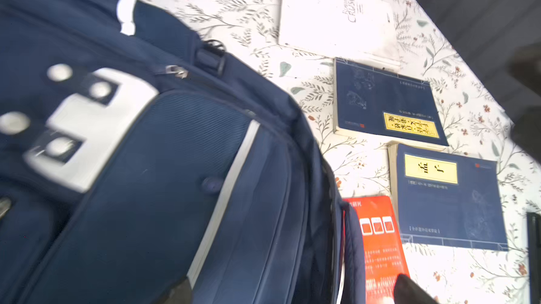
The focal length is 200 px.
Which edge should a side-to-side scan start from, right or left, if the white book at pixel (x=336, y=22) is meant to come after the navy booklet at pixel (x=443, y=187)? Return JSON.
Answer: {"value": "right"}
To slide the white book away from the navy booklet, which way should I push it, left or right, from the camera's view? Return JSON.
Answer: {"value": "left"}
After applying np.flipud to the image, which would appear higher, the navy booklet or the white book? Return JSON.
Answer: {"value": "the navy booklet"}
